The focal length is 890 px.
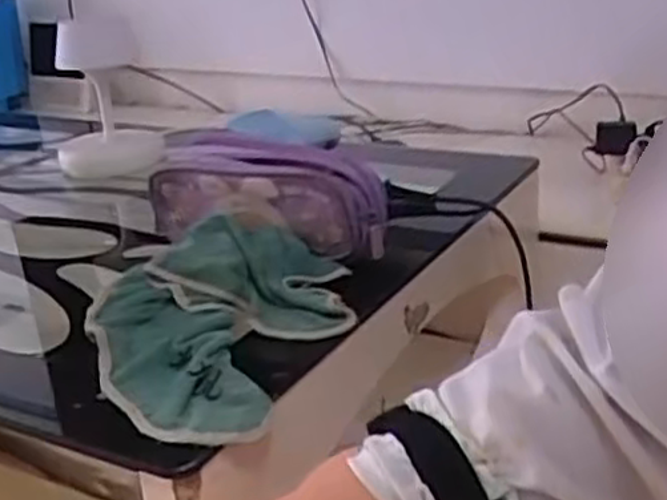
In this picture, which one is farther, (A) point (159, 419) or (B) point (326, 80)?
(B) point (326, 80)

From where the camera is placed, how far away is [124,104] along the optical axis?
1.708 m

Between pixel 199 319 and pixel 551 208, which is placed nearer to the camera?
pixel 199 319

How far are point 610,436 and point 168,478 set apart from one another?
29.1 cm

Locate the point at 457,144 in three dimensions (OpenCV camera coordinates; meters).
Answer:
(0.190, -0.162, 1.368)

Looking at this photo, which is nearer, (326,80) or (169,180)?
(169,180)

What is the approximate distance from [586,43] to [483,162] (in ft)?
1.136

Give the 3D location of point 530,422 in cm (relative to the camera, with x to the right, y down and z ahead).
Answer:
(7.8, 6.8, 35.3)

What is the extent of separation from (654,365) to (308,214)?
0.454m

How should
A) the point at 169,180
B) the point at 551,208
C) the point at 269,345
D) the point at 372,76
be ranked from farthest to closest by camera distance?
1. the point at 372,76
2. the point at 551,208
3. the point at 169,180
4. the point at 269,345

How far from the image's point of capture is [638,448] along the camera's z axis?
0.350 m

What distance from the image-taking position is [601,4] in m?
1.233

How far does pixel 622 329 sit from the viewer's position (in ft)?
1.141

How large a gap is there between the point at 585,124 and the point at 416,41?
0.281 m

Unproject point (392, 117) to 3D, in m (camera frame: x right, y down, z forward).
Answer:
(0.095, -0.215, 1.452)

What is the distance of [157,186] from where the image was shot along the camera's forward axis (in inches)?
33.27

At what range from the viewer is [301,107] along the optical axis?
161.2 cm

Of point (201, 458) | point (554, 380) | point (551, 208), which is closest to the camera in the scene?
point (554, 380)

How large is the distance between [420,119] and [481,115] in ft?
0.344

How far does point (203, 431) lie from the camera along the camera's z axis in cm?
56.4

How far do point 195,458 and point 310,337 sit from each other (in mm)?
157

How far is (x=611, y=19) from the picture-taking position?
1.240 metres

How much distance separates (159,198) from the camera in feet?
2.804
